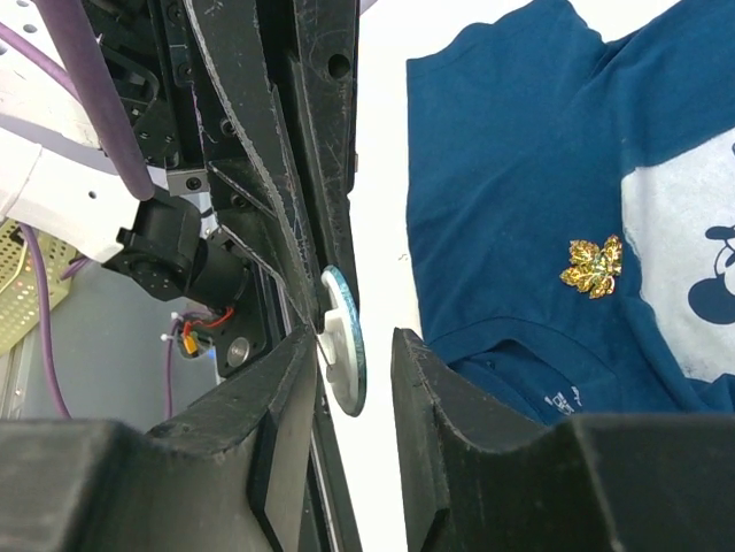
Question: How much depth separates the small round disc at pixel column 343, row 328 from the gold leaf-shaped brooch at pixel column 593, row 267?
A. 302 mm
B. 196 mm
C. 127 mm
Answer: B

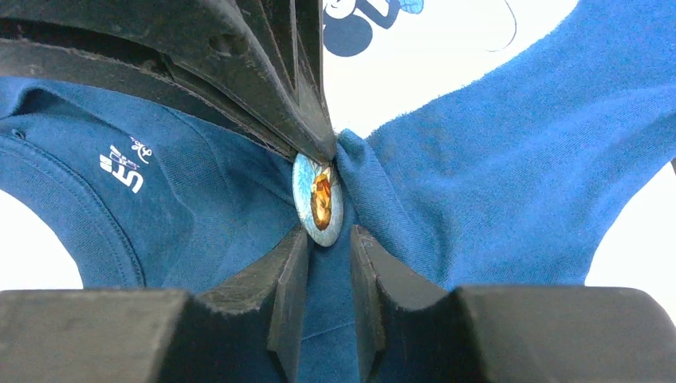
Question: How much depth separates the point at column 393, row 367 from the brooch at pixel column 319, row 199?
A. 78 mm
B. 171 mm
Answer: A

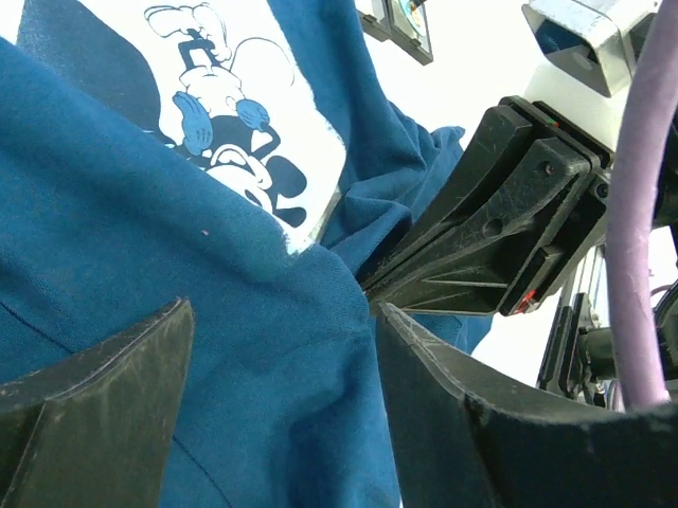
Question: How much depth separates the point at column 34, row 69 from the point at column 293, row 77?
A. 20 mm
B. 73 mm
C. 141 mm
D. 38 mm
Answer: C

